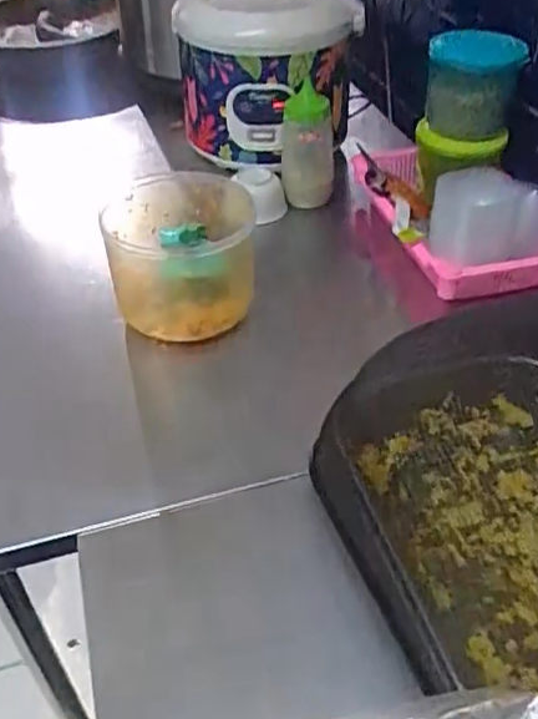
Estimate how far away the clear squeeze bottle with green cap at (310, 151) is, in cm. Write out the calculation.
Endpoints: (308, 77), (308, 209)
Real size ≈ 17.8 cm
Apparent size = 209 - 77 = 132 px
Focal length ≈ 700 px
Distance = focal length * real size / apparent size = 700 * 17.8 / 132 = 94.4 cm
